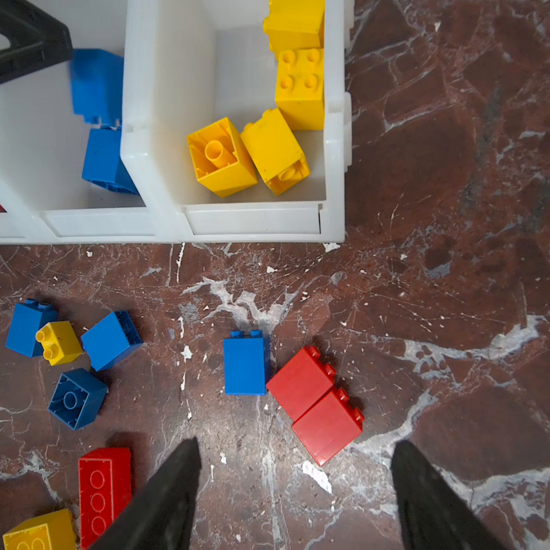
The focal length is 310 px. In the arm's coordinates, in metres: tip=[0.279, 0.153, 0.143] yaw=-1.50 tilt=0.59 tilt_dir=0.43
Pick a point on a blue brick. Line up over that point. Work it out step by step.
Blue brick: pixel (112, 338)
Spot straight below the gripper: (338, 366)
Gap right in the image ≈ -0.181 m
Gap up in the image ≈ 0.014 m
Image right, in the arm's axes = (cos(yaw), sin(yaw)) = (cos(-1.50), sin(-1.50)) = (0.071, -0.997)
Image up, in the arm's axes = (-sin(yaw), cos(yaw)) = (0.997, 0.071)
Move = gap right × image right + gap up × image up = -0.181 × (0.071, -0.997) + 0.014 × (0.997, 0.071) = (0.001, 0.181) m
Goal = tip + move = (0.279, 0.153) + (0.001, 0.181) = (0.280, 0.334) m
Length of the move = √(0.001² + 0.181²) = 0.181 m
Lined up to begin with (within 0.02 m)? 0.181 ≥ 0.02, so no
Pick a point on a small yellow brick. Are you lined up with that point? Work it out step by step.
Small yellow brick: pixel (301, 63)
Spot straight below the gripper: (338, 366)
Gap right in the image ≈ -0.020 m
Gap up in the image ≈ 0.188 m
Image right, in the arm's axes = (cos(yaw), sin(yaw)) = (cos(-1.50), sin(-1.50)) = (0.071, -0.997)
Image up, in the arm's axes = (-sin(yaw), cos(yaw)) = (0.997, 0.071)
Move = gap right × image right + gap up × image up = -0.020 × (0.071, -0.997) + 0.188 × (0.997, 0.071) = (0.186, 0.033) m
Goal = tip + move = (0.279, 0.153) + (0.186, 0.033) = (0.465, 0.186) m
Length of the move = √(0.186² + 0.033²) = 0.189 m
Lined up (within 0.02 m)? 0.189 ≥ 0.02, so no
